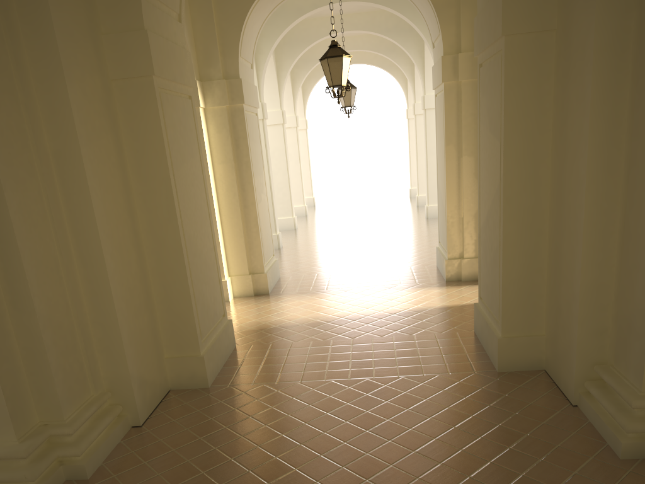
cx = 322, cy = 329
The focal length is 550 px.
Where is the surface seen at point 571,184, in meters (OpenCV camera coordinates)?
(2.36, -1.38, 5.22)

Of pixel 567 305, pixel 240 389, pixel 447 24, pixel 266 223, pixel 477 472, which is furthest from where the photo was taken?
pixel 266 223

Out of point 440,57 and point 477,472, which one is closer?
point 477,472

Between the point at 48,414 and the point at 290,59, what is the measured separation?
16.1 m

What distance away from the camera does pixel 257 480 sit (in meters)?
4.82

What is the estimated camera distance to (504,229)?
19.8ft

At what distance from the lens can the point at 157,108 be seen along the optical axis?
5890 mm

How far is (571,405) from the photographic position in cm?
557

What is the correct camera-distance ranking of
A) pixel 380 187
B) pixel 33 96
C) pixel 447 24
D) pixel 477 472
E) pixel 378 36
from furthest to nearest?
pixel 380 187, pixel 378 36, pixel 447 24, pixel 33 96, pixel 477 472

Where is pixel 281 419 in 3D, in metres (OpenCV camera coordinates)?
(-0.44, 0.95, 5.87)

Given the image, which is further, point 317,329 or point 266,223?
point 266,223

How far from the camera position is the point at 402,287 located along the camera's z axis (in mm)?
10662

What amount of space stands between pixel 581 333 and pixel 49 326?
4.99 m

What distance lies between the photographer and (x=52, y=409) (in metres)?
5.15

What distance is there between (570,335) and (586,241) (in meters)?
0.98

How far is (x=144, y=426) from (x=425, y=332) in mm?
4135

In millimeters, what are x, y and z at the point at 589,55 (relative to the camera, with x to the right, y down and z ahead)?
(2237, -2299, 4626)

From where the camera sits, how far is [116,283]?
564 cm

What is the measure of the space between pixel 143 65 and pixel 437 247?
24.8 ft

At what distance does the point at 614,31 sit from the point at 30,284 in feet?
17.5

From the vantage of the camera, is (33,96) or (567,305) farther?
(567,305)

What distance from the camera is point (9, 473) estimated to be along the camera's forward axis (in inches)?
187

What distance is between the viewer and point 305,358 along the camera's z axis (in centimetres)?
749
